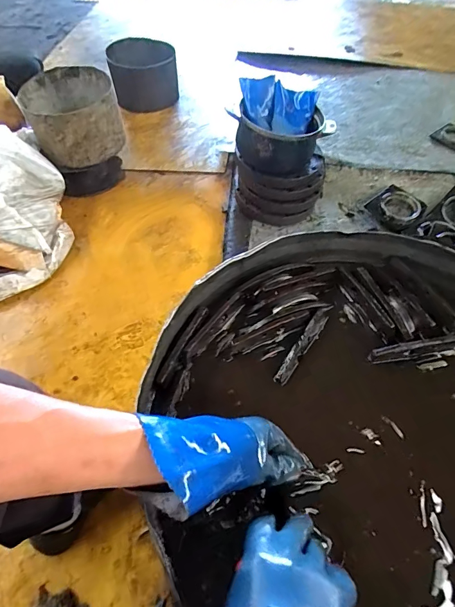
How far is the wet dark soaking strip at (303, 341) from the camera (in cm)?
58.1
